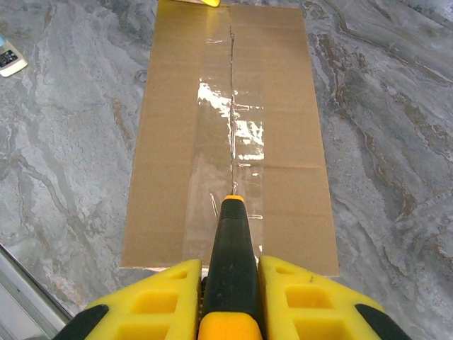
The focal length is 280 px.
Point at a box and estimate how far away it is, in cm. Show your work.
Position in the image: (230, 120)
Edges: (138, 133), (321, 140)
Span in the image = √((321 - 138)² + (140 - 133)²) = 183 px
Actual span ≈ 12.7 cm
Depth = focal length × actual span / span in the image = 280 × 12.7 / 183 = 19.4 cm
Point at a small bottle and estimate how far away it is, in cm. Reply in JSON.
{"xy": [13, 61], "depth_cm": 39.0}
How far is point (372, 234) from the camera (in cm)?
34.7
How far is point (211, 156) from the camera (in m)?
0.18
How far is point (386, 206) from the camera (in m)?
0.36
